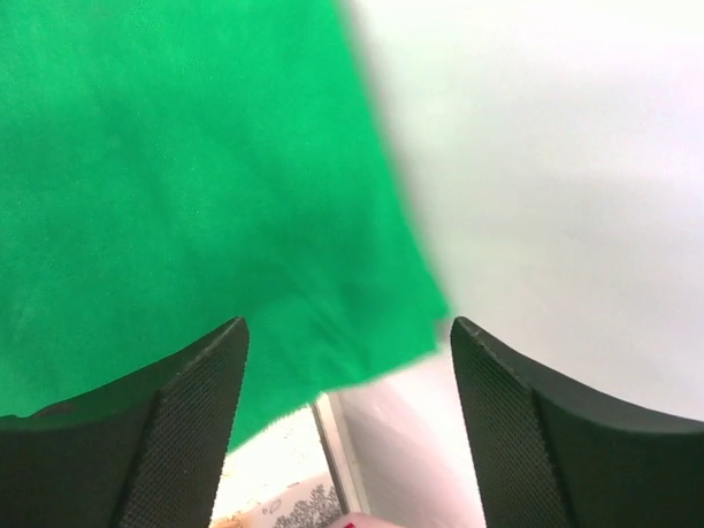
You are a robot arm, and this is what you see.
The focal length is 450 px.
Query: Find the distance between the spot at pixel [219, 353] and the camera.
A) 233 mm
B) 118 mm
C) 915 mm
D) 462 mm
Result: B
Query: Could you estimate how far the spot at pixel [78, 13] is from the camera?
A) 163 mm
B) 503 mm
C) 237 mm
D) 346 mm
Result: A
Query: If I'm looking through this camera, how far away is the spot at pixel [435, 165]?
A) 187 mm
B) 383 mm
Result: A
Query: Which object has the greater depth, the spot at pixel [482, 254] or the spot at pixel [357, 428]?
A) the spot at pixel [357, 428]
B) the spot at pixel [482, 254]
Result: A
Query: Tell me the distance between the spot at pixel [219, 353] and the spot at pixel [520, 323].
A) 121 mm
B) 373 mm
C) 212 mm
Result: A
